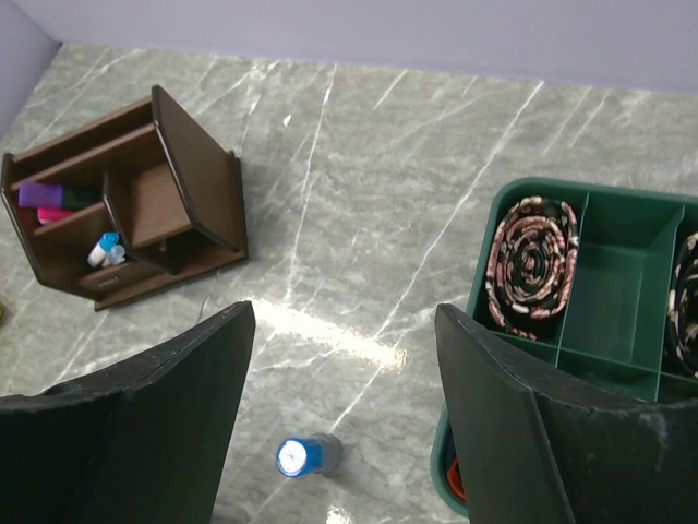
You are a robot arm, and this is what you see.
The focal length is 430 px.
Give the depth of the purple marker at (44, 194) relative to the camera. (in cm)
Answer:
40.8 cm
How far do you reckon the point at (541, 439) is from the green divided tray at (594, 295)? (in cm)
Answer:
34.1 cm
How far away does the rolled patterned coil at (534, 257) sit from the point where this was shot? (in cm)
Answer:
34.8 cm
Quick one: the small blue-capped cylinder at (297, 455) or the pink marker at (52, 214), which is farther out from the camera?
Answer:
the pink marker
in the picture how much farther away the point at (146, 111) is than the point at (111, 389)
(in cm)
Answer:
34.2 cm
In this picture, how far from the camera is the green divided tray at (594, 295)? (in cm)
Answer:
35.7 cm
What's the distance to the point at (541, 439) from the camera position? (in cm)
Answer:
6.3 cm
